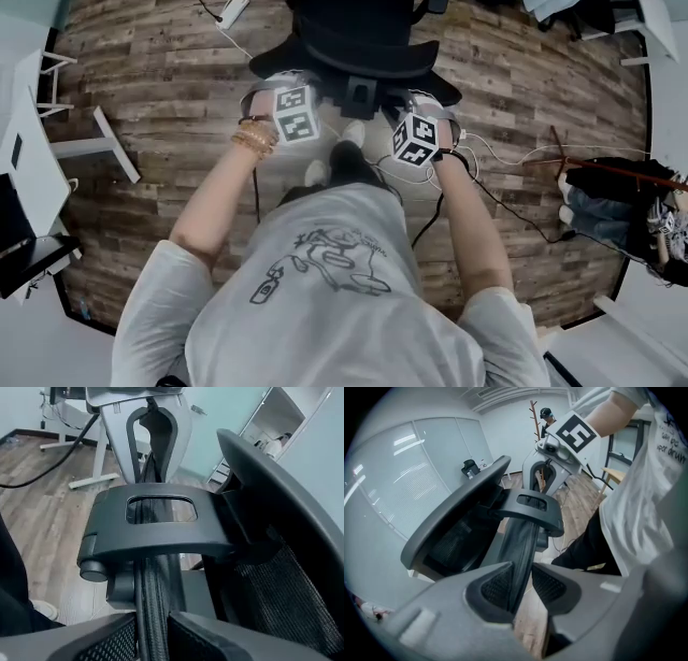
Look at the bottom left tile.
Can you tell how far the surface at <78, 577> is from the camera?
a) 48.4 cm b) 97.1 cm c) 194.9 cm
b
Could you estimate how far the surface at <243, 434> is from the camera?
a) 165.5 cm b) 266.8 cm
b
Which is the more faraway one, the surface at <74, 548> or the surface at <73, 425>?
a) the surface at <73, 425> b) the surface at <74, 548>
a
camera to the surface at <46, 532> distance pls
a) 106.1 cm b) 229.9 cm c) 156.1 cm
a
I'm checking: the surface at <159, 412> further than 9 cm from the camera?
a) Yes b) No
a
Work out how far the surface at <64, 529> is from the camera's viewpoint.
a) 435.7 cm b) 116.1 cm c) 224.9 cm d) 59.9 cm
b
